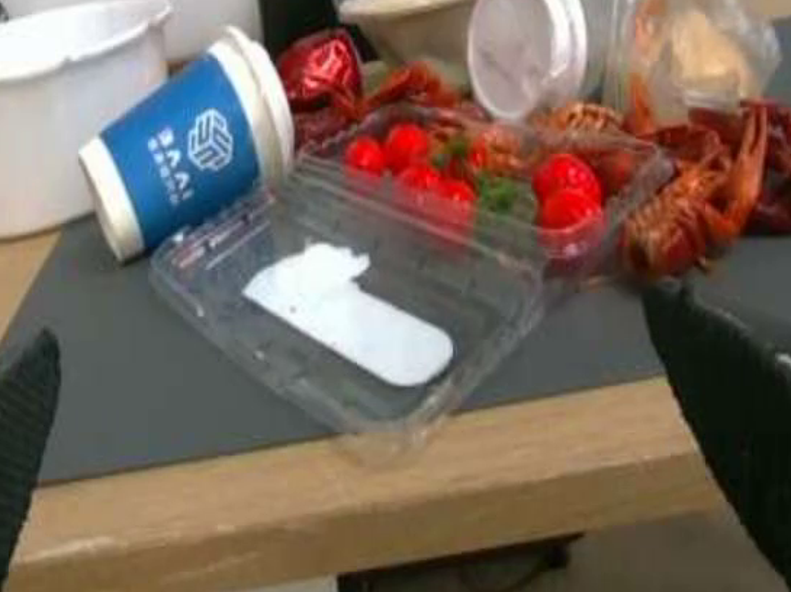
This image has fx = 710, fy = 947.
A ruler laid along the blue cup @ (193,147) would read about 12 centimetres.
